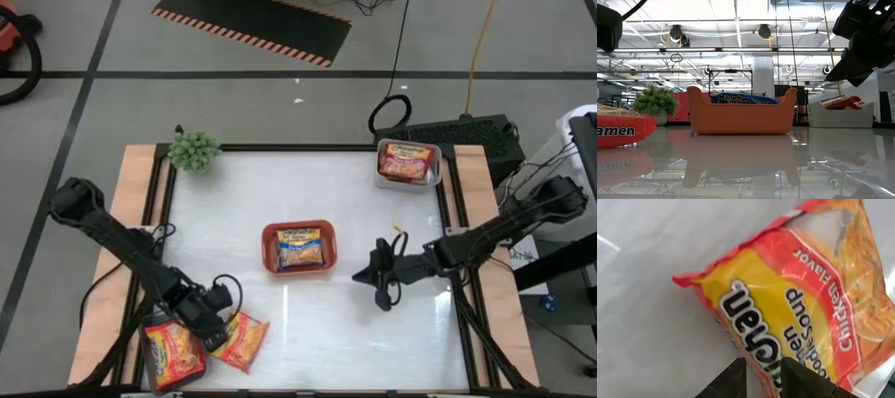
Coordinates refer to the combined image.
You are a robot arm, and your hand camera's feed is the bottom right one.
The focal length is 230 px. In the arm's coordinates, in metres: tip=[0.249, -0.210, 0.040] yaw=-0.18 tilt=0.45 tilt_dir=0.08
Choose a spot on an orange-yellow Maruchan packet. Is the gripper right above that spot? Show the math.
Orange-yellow Maruchan packet: at (810, 319)
Spot straight below the gripper: (757, 364)
Offset right in the picture ≈ 0.032 m
Offset up in the picture ≈ 0.021 m
Picture right, in the arm's axes = (cos(yaw), sin(yaw)) = (cos(-0.18), sin(-0.18)) = (0.984, -0.179)
Picture up, in the arm's axes = (-sin(yaw), cos(yaw)) = (0.179, 0.984)
Move = offset right * picture right + offset up * picture up = 0.032 * (0.984, -0.179) + 0.021 * (0.179, 0.984) = (0.035, 0.015) m
Goal = tip + move = (0.249, -0.210) + (0.035, 0.015) = (0.284, -0.195) m
Length of the move = sqrt(0.035^2 + 0.015^2) = 0.038 m
Lined up (within 0.02 m)? 0.038 >= 0.02, so no
